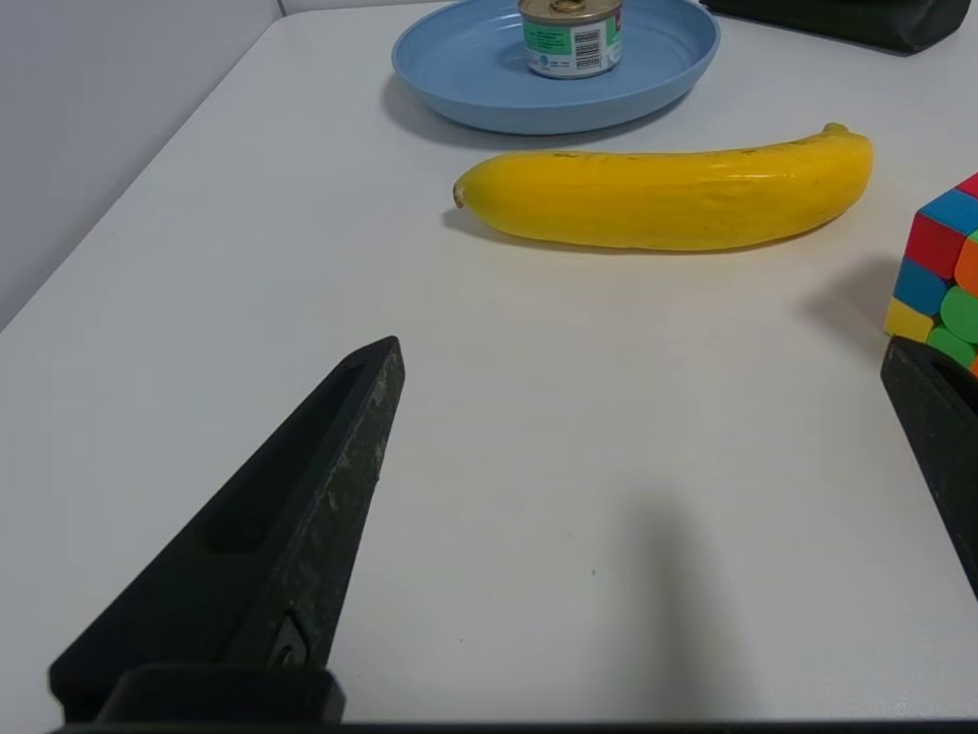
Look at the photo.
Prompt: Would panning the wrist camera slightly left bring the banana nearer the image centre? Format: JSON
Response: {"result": "no"}

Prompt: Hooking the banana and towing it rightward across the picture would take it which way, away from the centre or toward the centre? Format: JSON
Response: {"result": "away from the centre"}

